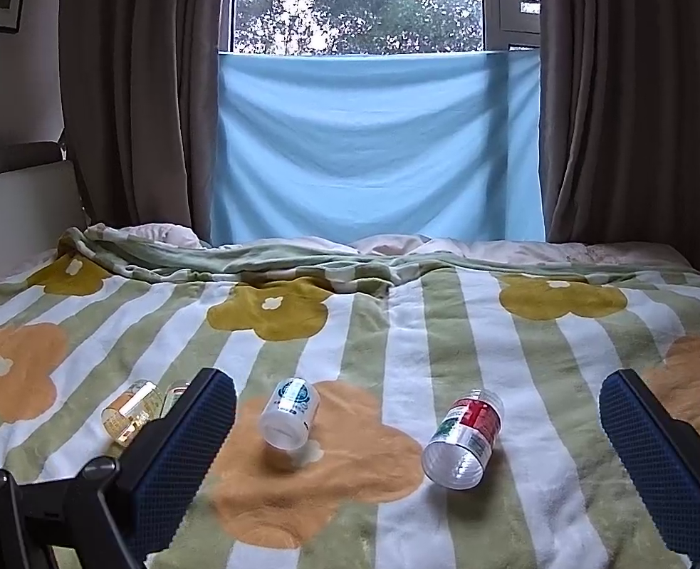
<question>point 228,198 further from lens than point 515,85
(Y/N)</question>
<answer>Y</answer>
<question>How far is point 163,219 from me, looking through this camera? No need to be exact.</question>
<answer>~127 cm</answer>
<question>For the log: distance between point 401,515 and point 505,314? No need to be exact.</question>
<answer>~44 cm</answer>
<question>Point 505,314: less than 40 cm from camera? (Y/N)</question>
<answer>N</answer>
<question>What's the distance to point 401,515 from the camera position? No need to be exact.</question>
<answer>~39 cm</answer>
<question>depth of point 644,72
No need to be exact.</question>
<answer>~97 cm</answer>
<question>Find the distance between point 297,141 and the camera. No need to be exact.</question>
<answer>~136 cm</answer>
